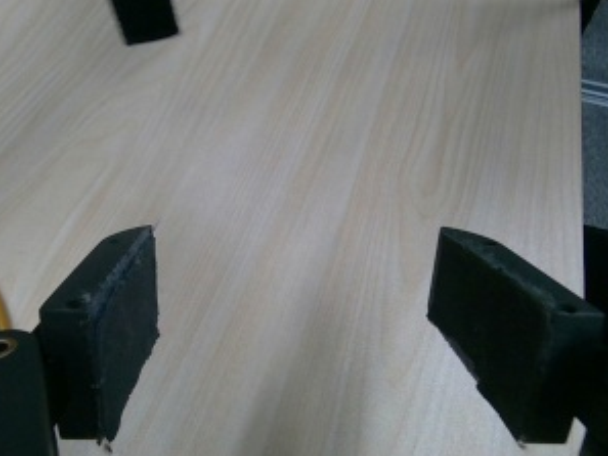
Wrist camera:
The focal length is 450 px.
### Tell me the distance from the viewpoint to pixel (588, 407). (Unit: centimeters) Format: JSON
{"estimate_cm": 7.4}

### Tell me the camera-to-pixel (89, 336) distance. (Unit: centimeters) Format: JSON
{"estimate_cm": 6.5}

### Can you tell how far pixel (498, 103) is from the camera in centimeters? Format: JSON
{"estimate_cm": 26.6}

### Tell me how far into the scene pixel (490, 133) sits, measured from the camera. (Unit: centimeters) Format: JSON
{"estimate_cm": 25.2}

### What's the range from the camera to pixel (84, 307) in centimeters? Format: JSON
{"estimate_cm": 6.6}

